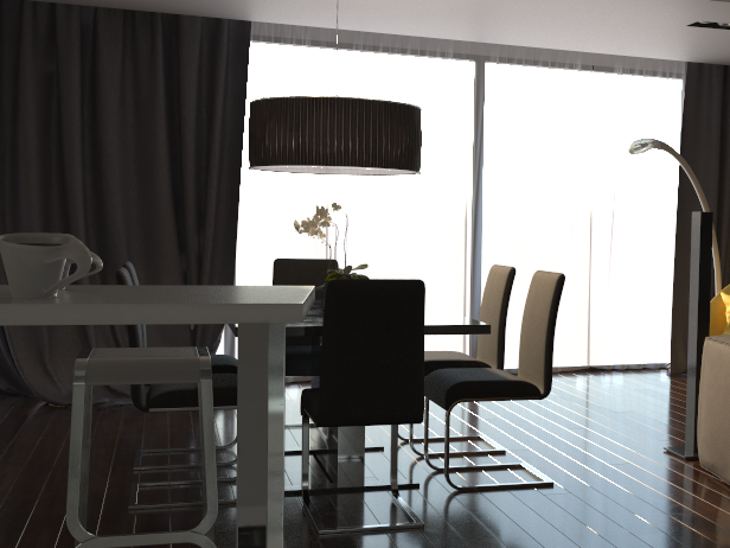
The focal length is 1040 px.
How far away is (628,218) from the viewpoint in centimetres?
845

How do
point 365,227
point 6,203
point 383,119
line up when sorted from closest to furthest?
point 383,119, point 6,203, point 365,227

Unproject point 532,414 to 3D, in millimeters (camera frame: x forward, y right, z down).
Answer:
(6461, 1050, 882)

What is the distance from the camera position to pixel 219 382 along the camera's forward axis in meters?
4.50

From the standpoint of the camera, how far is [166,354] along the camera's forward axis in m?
2.94

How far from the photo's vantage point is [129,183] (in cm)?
723

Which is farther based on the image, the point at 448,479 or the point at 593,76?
the point at 593,76

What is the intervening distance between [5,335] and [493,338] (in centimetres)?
337

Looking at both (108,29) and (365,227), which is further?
(365,227)

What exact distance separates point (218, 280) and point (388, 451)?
249 cm

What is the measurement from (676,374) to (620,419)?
6.98 ft

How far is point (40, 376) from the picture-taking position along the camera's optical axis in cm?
688

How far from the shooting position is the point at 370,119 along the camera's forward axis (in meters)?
4.60

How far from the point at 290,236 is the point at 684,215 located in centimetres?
315

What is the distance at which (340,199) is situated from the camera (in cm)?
781

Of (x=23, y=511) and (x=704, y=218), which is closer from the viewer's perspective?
(x=23, y=511)

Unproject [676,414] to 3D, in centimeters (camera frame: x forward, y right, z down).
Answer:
(645, 198, 90)

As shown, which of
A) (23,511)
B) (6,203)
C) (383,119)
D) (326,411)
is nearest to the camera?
(326,411)

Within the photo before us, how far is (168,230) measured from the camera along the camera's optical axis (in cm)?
727

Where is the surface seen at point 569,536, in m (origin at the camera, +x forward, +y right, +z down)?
(3.88, 0.77, 1.00)

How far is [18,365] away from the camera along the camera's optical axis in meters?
6.85

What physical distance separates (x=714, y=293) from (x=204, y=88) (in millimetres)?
4339

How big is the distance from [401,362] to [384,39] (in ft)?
14.2
